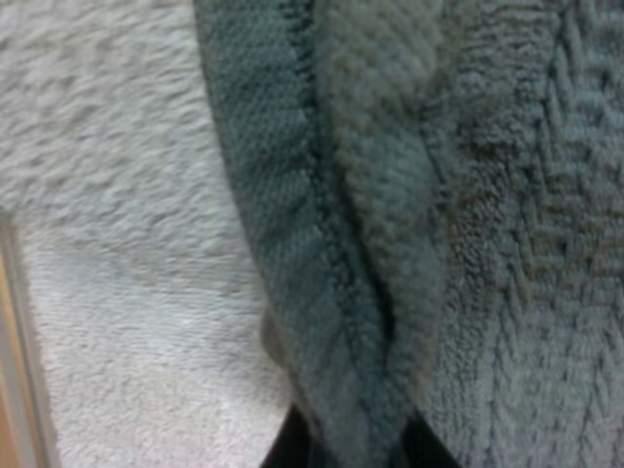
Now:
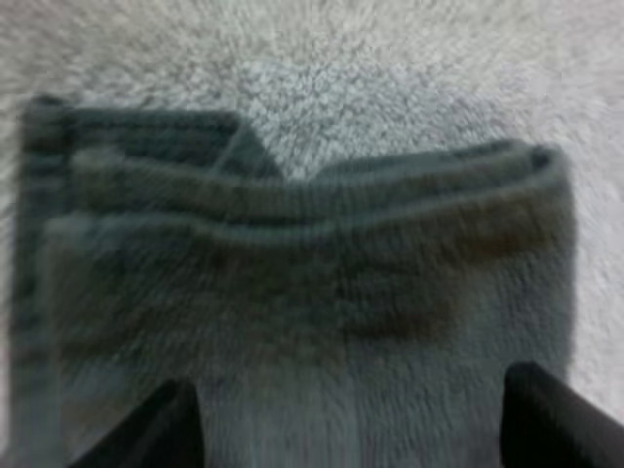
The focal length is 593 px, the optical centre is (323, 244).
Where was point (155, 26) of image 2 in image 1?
out of view
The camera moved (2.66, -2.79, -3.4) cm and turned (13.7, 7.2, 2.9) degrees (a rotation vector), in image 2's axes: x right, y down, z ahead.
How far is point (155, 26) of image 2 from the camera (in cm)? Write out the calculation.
In image 1: out of view, so can't triangulate
Depth ≈ 13.2 cm
